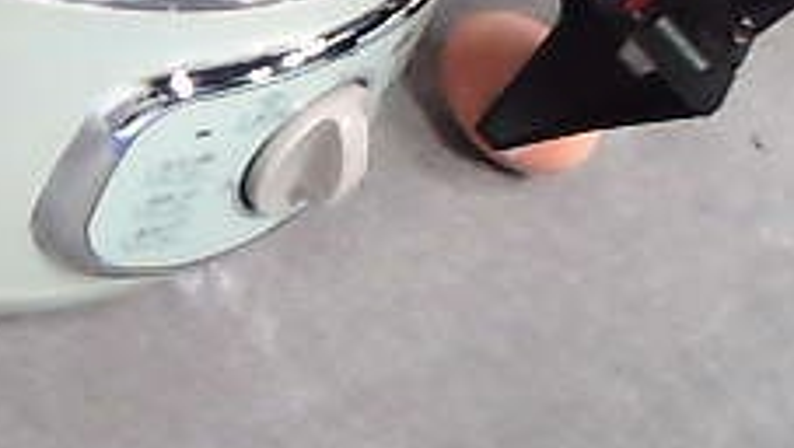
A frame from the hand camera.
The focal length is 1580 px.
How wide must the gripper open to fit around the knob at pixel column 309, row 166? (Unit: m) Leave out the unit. 0.033
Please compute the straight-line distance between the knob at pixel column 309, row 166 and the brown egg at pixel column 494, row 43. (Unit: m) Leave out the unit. 0.170
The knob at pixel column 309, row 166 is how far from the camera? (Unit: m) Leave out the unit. 0.360
